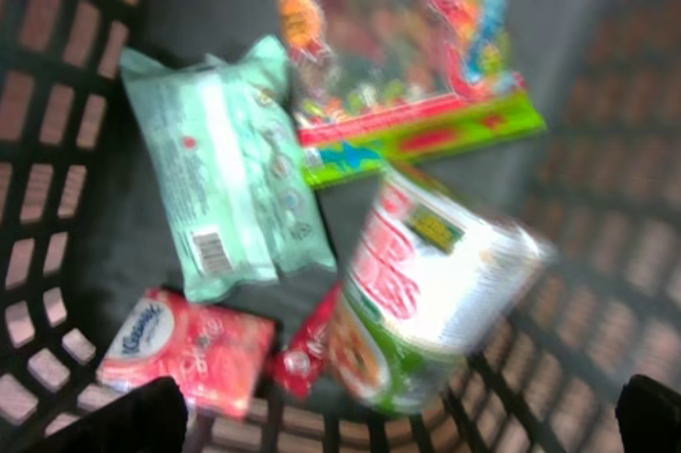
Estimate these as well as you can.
### With a left-right mirroring error, which side of the gripper would the pale mint packet near 216,126 show up on in the camera image, left or right?
Right

### In OpenGL-style texture coordinates with v = 0 at the bottom of the image, which has the greater v, the red packet near 201,344 or the pale mint packet near 216,126?
The pale mint packet

